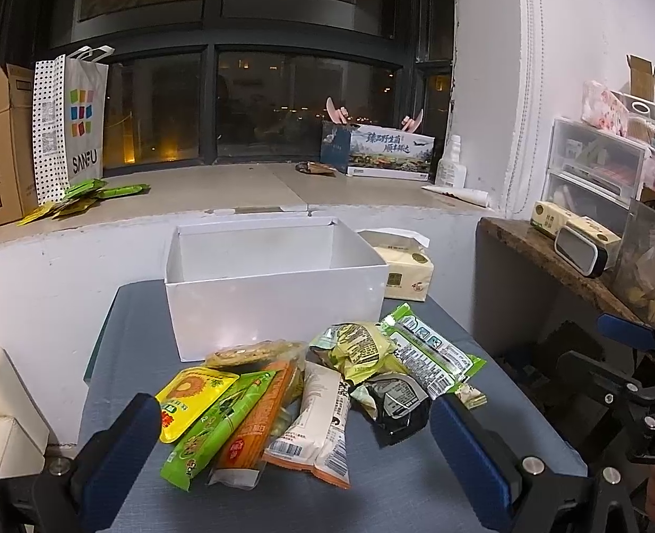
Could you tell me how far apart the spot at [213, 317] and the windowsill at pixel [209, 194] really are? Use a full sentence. The distance from the spot at [213, 317] to the windowsill at pixel [209, 194] is 38.7 cm.
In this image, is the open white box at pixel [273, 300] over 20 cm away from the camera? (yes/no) yes
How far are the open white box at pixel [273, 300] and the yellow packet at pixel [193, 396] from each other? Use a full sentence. Measured point to point, the open white box at pixel [273, 300] and the yellow packet at pixel [193, 396] are 15.0 cm apart.
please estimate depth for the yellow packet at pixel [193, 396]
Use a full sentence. The yellow packet at pixel [193, 396] lies at roughly 29.4 cm from the camera.
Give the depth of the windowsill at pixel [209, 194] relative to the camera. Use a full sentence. Relative to the camera, the windowsill at pixel [209, 194] sits at a depth of 66.8 cm.
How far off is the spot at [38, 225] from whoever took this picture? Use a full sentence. The spot at [38, 225] lies at roughly 48.2 cm from the camera.
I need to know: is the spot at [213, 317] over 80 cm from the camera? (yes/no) no
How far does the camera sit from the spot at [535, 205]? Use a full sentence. In this image, the depth of the spot at [535, 205] is roughly 77.3 cm.
